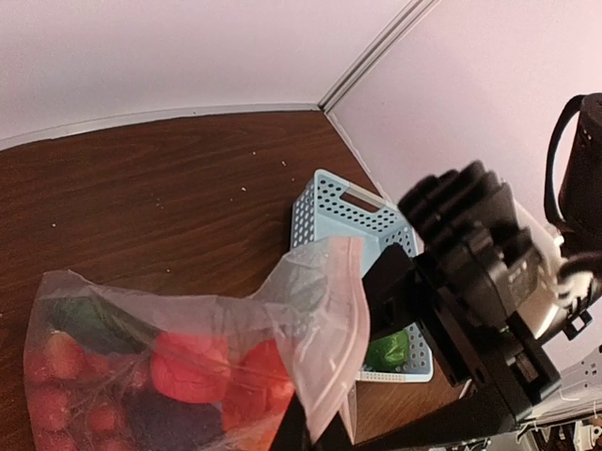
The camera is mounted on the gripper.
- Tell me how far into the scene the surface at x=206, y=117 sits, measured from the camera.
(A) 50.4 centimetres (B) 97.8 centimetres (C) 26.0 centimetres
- A
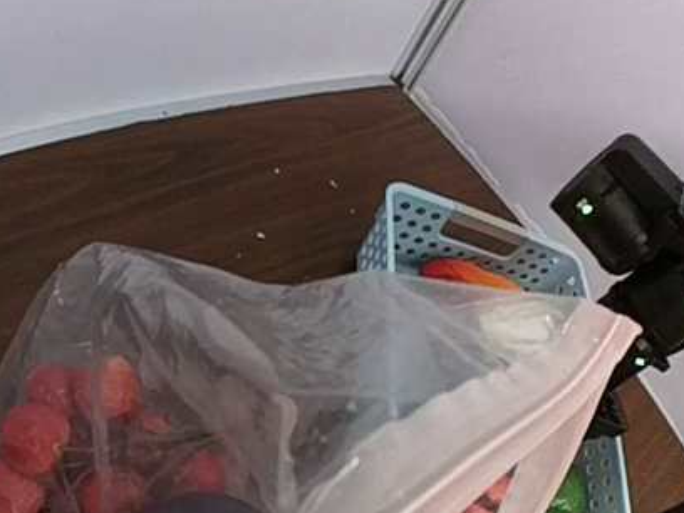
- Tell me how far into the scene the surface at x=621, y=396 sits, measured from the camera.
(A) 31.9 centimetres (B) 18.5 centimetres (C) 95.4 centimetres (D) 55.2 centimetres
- D
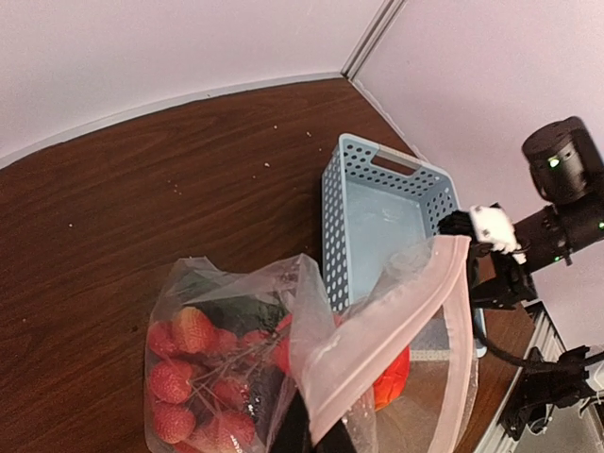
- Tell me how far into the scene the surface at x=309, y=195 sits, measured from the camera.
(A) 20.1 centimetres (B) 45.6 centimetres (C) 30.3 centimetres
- B
